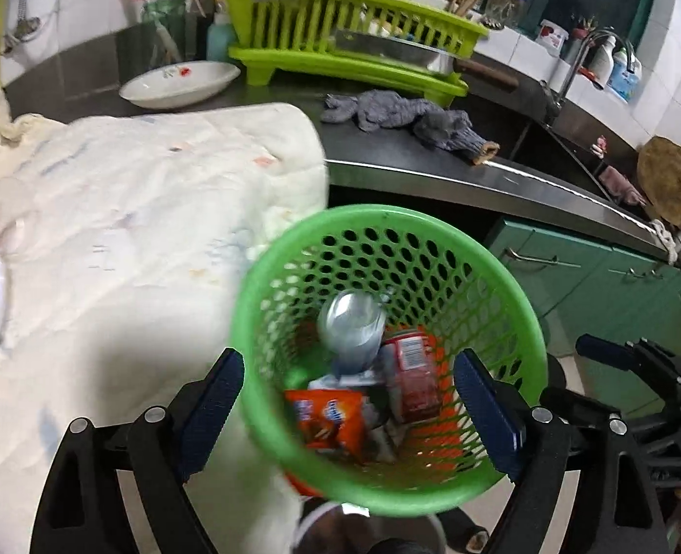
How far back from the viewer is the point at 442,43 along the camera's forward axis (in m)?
0.335

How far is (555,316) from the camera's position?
2.051 feet

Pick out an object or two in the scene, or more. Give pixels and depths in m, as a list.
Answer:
- cream quilt (126, 229): 0.176 m
- green perforated basket (517, 328): 0.254 m
- orange wrapper (330, 420): 0.298 m
- red can (411, 370): 0.325 m

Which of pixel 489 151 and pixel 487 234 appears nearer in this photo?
pixel 489 151

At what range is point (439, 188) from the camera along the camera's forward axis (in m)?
0.317

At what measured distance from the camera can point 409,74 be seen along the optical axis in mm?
372

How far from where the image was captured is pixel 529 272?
460 mm

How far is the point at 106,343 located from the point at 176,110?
1.070 ft

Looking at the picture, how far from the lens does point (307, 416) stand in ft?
0.998

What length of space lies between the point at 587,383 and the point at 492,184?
124.3cm

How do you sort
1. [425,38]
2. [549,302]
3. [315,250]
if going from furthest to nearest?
[549,302]
[425,38]
[315,250]

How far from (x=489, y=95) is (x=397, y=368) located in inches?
29.14

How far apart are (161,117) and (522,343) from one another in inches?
18.22

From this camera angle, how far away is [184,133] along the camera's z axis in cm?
25.9

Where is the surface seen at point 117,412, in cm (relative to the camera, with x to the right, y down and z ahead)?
(-11.5, 7.0, 11.1)

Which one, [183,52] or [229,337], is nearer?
[229,337]

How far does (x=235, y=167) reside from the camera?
0.229 metres

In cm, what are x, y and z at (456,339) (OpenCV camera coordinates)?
(14.0, 7.7, 34.3)
